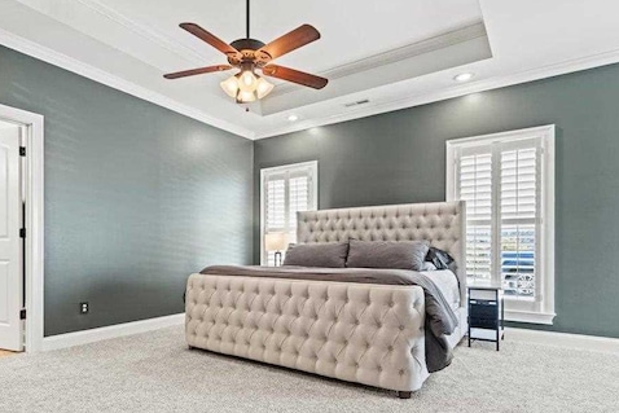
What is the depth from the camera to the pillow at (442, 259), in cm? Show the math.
Opposite edges: (426, 255), (455, 265)
Real span parallel to the image plane ≈ 34.3 cm
Apparent span = sqrt((455 - 426)^2 + (265 - 255)^2) = 31 px
Focal length ≈ 410 px
Distance from the camera = focal length * real span / apparent span = 410 * 34.3 / 31 = 453.6 cm
